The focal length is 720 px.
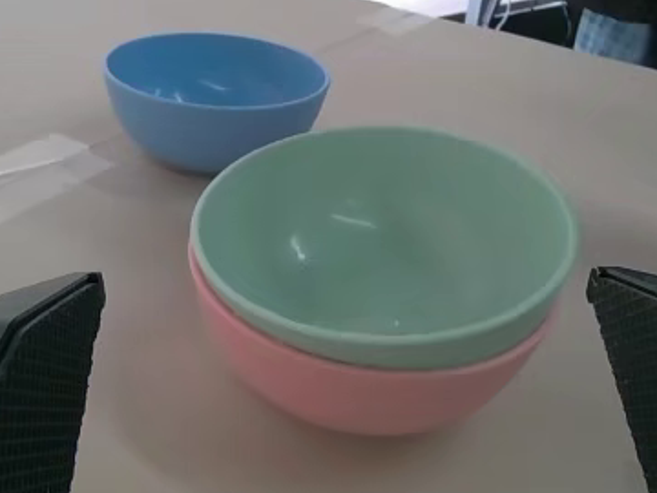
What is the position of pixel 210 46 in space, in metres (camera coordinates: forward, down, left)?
(0.464, -0.131, 0.077)

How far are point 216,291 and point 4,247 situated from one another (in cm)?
15.5

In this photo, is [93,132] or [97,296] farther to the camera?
[93,132]

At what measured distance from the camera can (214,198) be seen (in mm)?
264

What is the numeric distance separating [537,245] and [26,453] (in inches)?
8.60

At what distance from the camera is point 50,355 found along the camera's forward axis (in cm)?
8.0

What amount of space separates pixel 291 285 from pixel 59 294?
0.693 ft

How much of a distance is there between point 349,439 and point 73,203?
0.204 meters

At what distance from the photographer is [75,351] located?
0.089 m

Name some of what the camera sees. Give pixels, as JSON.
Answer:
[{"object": "blue bowl", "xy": [216, 97]}]

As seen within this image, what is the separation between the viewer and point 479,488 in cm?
23.5

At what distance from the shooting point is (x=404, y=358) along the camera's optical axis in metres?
0.207

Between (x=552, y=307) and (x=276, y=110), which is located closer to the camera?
(x=552, y=307)

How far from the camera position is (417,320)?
0.298 metres

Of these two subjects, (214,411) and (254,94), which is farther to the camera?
(254,94)

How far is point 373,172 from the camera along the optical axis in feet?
1.017

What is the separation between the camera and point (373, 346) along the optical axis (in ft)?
0.670

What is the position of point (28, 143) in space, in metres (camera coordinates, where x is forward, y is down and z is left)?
(0.419, -0.062, 0.180)
